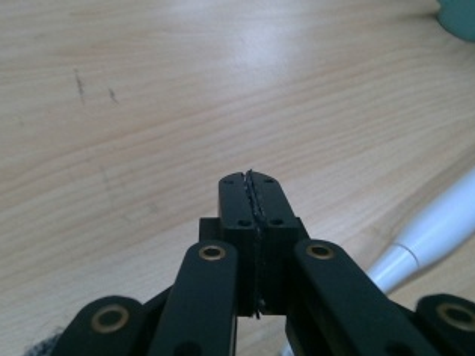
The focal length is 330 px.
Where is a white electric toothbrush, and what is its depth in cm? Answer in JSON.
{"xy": [463, 210], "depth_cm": 17.5}
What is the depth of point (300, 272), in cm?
6.8
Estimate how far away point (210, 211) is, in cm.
18.9
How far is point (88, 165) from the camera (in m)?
0.20
